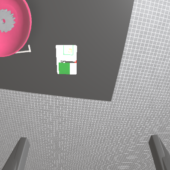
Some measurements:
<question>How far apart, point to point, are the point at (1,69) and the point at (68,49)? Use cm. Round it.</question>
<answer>21</answer>
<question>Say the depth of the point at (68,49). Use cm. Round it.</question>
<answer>44</answer>
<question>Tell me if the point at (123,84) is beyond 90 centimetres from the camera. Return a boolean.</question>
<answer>true</answer>
